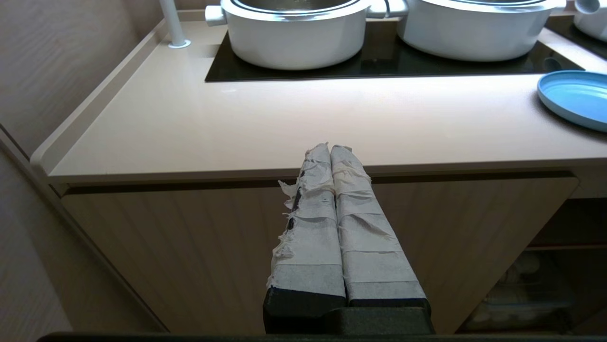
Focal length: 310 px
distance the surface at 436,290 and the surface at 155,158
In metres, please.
Around 0.667 metres.

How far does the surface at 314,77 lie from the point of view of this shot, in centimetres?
That's 65.3 centimetres.

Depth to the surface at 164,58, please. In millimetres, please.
Roughly 740 millimetres from the viewpoint.

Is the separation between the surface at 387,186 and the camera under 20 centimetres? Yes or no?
no

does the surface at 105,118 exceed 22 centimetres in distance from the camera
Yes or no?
yes

